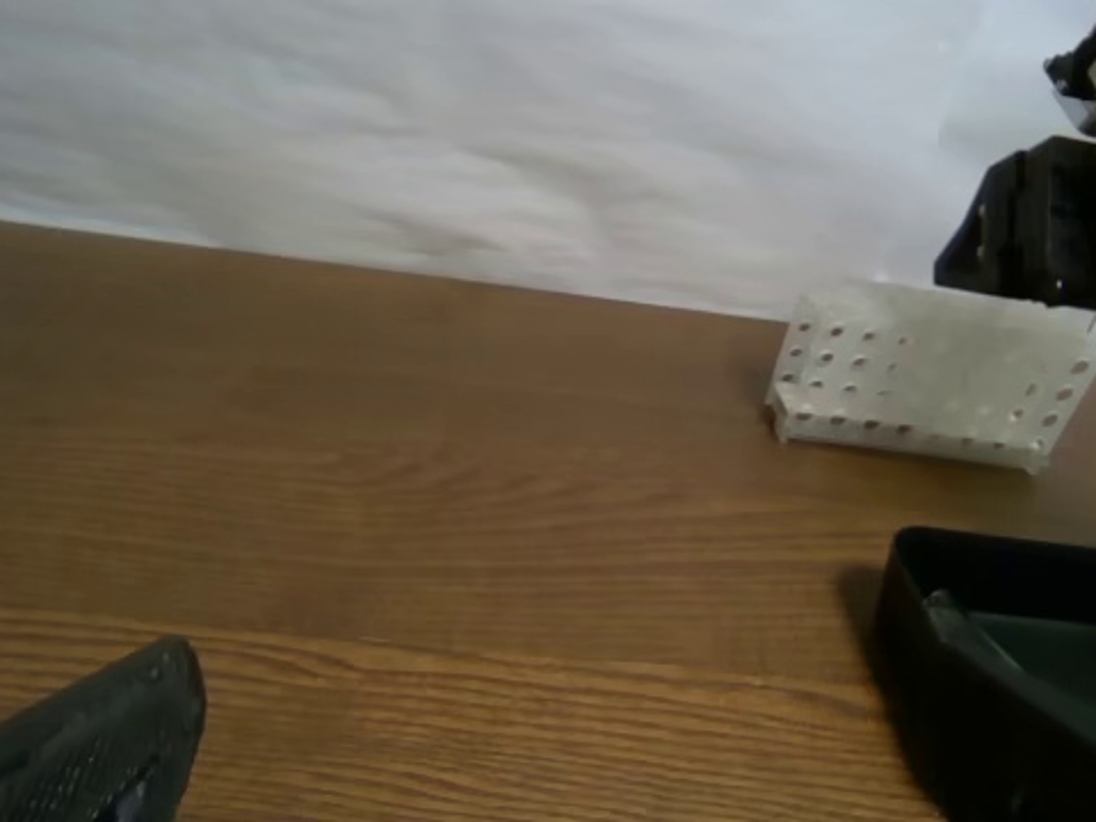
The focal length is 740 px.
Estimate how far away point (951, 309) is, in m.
0.45
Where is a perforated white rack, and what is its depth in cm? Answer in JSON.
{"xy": [921, 373], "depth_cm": 46.5}
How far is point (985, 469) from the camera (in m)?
0.48
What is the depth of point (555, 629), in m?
0.33
